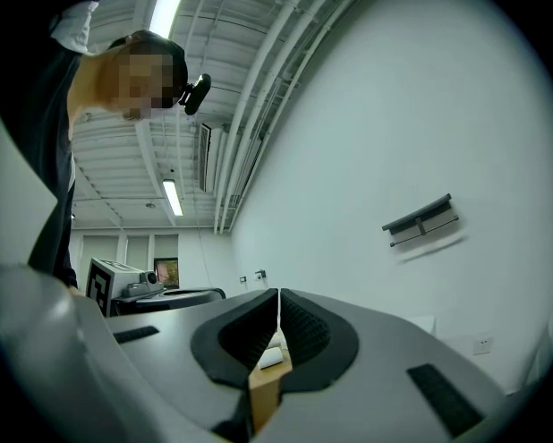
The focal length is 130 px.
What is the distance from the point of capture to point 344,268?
0.723 metres

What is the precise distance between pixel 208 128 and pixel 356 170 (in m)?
1.627

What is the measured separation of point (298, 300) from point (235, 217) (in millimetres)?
3350

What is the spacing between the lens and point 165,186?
182.5cm

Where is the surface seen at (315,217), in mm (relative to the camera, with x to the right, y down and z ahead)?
(282, -32, 954)

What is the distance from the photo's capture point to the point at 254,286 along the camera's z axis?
2198 mm

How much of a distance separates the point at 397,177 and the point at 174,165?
273.0 centimetres

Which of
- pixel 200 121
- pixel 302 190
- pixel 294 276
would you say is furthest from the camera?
pixel 200 121

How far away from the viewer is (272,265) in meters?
1.578

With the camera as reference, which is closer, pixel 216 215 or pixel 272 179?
pixel 272 179

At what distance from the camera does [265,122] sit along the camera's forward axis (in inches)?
56.95

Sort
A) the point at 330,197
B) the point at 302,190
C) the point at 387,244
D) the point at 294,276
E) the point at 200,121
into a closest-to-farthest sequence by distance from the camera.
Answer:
the point at 387,244, the point at 330,197, the point at 302,190, the point at 294,276, the point at 200,121

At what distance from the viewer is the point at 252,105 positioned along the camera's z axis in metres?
1.278

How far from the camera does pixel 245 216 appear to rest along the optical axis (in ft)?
8.422

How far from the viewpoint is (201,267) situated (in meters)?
3.242

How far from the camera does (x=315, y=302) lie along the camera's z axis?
3.15 inches

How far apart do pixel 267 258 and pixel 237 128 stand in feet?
5.261

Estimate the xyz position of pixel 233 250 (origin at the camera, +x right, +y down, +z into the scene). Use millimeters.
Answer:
(-1184, 797, 3636)

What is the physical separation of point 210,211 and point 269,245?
2.401m

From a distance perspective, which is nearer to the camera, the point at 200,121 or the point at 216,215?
the point at 200,121

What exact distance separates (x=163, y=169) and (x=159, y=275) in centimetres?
269.9

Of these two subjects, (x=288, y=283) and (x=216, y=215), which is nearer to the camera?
(x=288, y=283)

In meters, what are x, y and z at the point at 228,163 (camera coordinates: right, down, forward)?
(-0.681, -0.825, 1.778)
